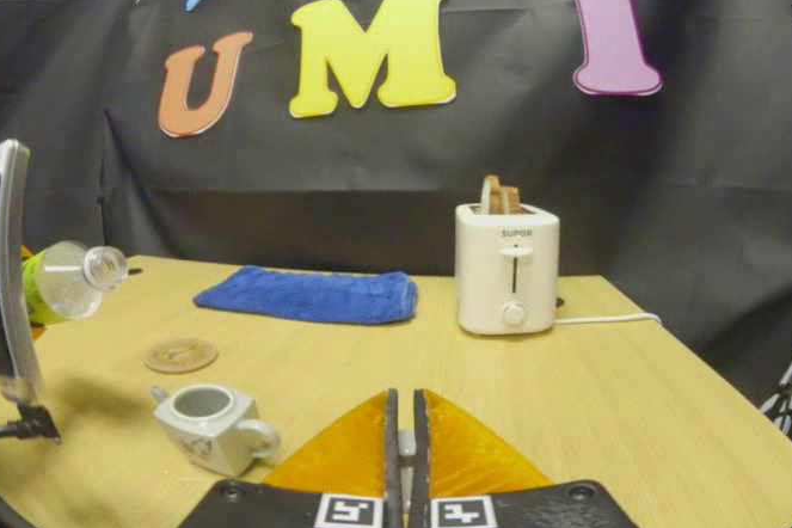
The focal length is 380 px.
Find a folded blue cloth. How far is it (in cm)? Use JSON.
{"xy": [307, 294], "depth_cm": 57.6}
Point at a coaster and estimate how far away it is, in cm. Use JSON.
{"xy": [180, 355], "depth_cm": 36.0}
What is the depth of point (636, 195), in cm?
57.7
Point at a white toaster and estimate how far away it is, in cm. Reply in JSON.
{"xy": [507, 268], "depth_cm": 43.5}
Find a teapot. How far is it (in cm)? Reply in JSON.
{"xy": [215, 425], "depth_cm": 17.7}
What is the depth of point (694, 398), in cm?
24.5
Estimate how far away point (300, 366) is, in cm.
37.7
